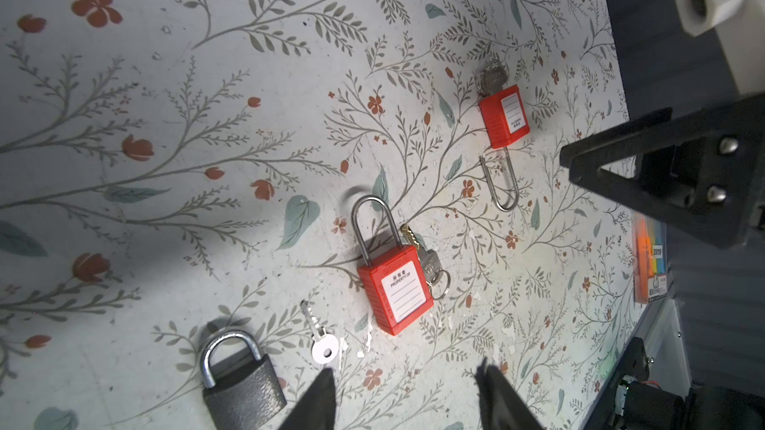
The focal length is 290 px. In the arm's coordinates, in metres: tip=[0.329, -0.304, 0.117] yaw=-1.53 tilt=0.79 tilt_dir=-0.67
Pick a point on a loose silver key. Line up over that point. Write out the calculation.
Loose silver key: at (319, 337)
Spot straight below the gripper: (313, 322)
Gap right in the image ≈ 0.004 m
Gap up in the image ≈ -0.009 m
Image right, in the arm's axes = (cos(yaw), sin(yaw)) = (cos(-1.53), sin(-1.53)) = (0.041, -0.999)
Image up, in the arm's axes = (-sin(yaw), cos(yaw)) = (0.999, 0.041)
Move = gap right × image right + gap up × image up = 0.004 × (0.041, -0.999) + (-0.009) × (0.999, 0.041) = (-0.009, -0.004) m
Goal = tip + move = (0.329, -0.304) + (-0.009, -0.004) = (0.320, -0.308) m
Length of the move = √((-0.009)² + (-0.004)²) = 0.010 m
Already lined up (within 0.02 m)? 0.010 < 0.02, so yes
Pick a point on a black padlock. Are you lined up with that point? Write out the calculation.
Black padlock: at (240, 384)
Spot straight below the gripper: (313, 322)
Gap right in the image ≈ -0.040 m
Gap up in the image ≈ -0.021 m
Image right, in the arm's axes = (cos(yaw), sin(yaw)) = (cos(-1.53), sin(-1.53)) = (0.041, -0.999)
Image up, in the arm's axes = (-sin(yaw), cos(yaw)) = (0.999, 0.041)
Move = gap right × image right + gap up × image up = -0.040 × (0.041, -0.999) + (-0.021) × (0.999, 0.041) = (-0.023, 0.039) m
Goal = tip + move = (0.329, -0.304) + (-0.023, 0.039) = (0.306, -0.265) m
Length of the move = √((-0.023)² + 0.039²) = 0.045 m
Lined up (within 0.02 m)? 0.045 ≥ 0.02, so no
